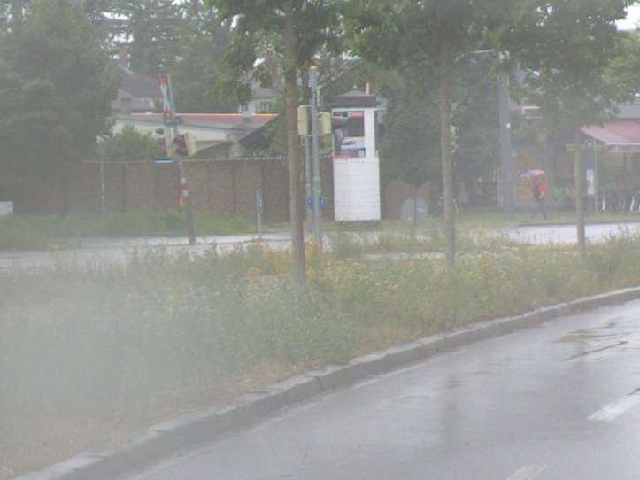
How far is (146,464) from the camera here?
15.9 metres

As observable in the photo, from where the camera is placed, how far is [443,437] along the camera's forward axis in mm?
17920

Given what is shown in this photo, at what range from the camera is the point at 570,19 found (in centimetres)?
3980

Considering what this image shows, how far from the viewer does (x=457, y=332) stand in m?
27.5

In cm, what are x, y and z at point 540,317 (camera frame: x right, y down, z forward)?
(222, 78, 3049)

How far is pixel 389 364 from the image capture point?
23016 mm

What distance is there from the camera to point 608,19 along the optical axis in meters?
40.3

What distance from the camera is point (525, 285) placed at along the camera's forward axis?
3397 centimetres

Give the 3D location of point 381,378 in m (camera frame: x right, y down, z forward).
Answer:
(0.47, 1.03, 22.72)

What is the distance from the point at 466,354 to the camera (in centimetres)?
2608

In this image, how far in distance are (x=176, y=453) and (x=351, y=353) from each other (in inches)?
265

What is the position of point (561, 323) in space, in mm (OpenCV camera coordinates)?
(2508, 864, 31450)

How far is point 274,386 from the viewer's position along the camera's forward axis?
2044cm
